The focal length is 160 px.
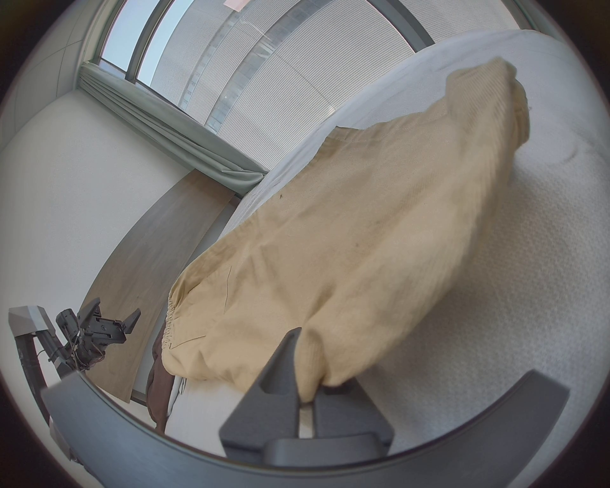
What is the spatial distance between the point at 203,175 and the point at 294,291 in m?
1.379

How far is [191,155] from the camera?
0.937 meters

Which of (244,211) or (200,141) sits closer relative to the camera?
(244,211)

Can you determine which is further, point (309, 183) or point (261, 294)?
point (309, 183)

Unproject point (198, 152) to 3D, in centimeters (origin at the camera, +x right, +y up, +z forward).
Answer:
(-72.9, 63.1, 92.7)

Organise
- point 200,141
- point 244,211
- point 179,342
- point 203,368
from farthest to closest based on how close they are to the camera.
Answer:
1. point 200,141
2. point 244,211
3. point 179,342
4. point 203,368

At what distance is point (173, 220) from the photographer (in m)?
0.851

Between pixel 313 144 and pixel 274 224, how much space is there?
386 millimetres

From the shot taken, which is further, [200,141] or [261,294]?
[200,141]

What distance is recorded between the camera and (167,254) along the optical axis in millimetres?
759

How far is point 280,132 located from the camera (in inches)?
39.50

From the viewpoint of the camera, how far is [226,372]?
0.301 ft

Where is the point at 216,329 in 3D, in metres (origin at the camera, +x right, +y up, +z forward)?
(-0.083, -0.079, 0.133)

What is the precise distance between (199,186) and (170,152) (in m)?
0.386

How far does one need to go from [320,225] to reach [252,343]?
0.100m

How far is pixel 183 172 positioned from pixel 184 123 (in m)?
0.380

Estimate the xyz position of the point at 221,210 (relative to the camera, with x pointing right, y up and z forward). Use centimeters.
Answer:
(-60.8, 25.2, 112.1)

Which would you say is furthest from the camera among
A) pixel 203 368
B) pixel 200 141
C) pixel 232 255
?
pixel 200 141

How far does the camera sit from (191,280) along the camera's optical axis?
27.7cm

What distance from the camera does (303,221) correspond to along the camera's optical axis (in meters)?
0.149

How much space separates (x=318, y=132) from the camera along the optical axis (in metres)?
0.564

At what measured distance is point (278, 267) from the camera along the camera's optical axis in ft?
0.458
